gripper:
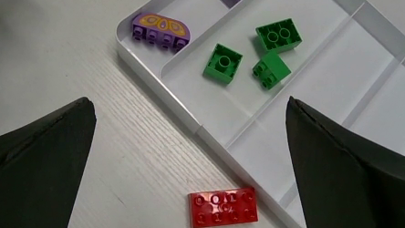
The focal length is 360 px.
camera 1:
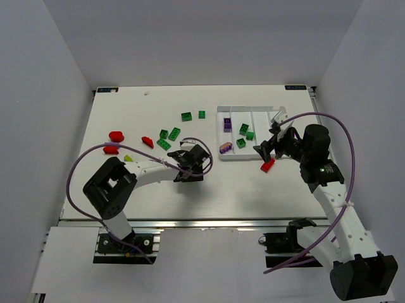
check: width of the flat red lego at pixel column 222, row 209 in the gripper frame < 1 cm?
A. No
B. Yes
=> A
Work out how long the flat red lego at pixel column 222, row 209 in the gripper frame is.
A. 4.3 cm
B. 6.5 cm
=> B
